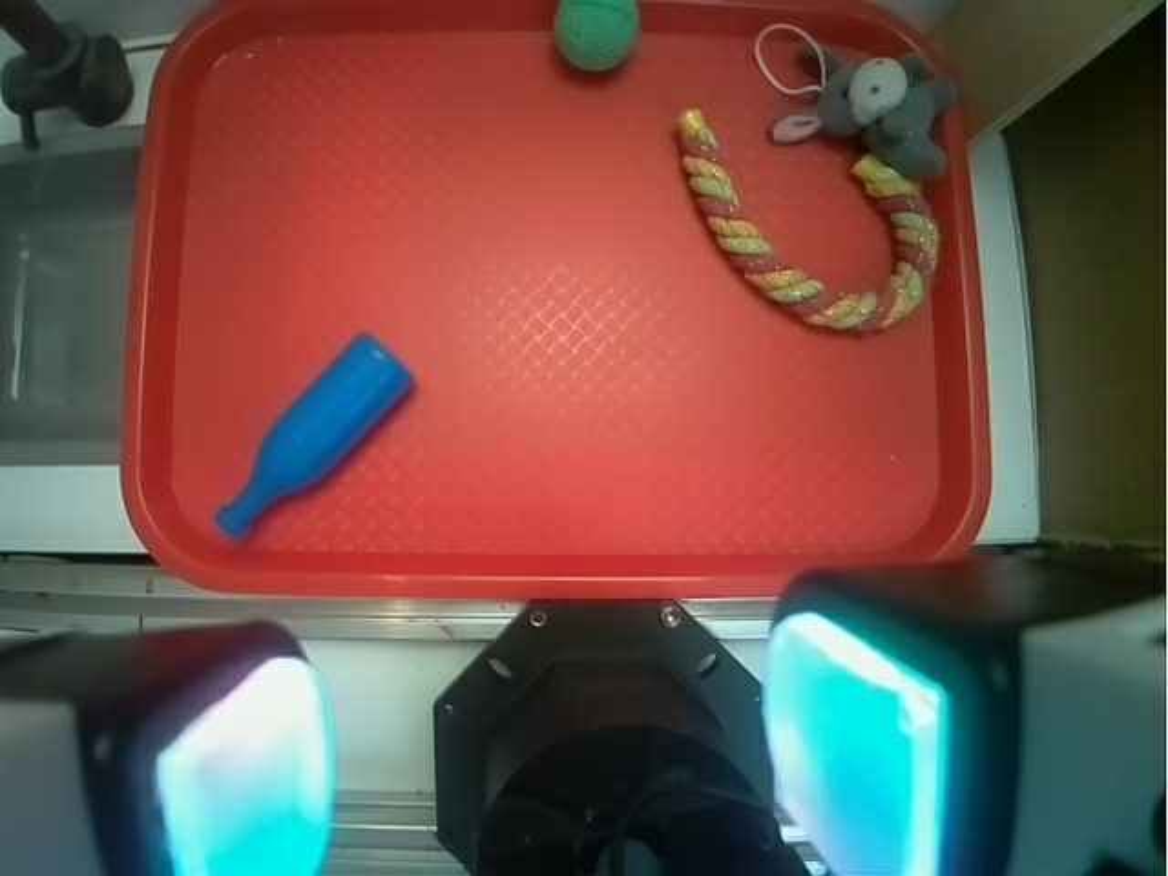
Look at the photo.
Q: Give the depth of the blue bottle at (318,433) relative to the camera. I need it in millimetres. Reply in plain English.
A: Relative to the camera, the blue bottle at (318,433) sits at a depth of 270 millimetres.
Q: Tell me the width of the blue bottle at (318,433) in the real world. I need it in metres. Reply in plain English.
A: To grasp the blue bottle at (318,433), the gripper must open about 0.03 metres.
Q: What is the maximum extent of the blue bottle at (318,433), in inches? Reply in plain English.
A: Measured along its longest side, the blue bottle at (318,433) is about 5 inches.
